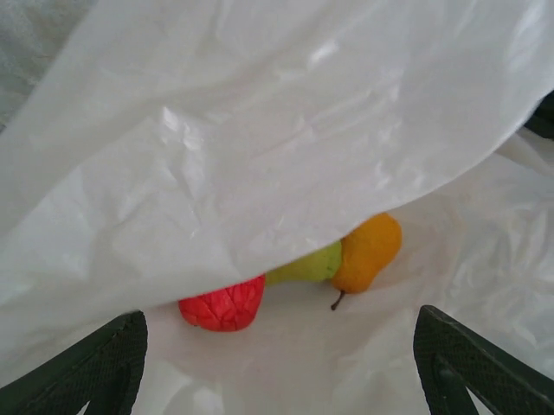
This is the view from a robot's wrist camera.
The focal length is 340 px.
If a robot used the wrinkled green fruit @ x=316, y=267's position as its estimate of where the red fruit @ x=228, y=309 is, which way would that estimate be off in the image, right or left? right
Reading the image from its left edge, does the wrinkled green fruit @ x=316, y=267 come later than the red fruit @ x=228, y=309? yes
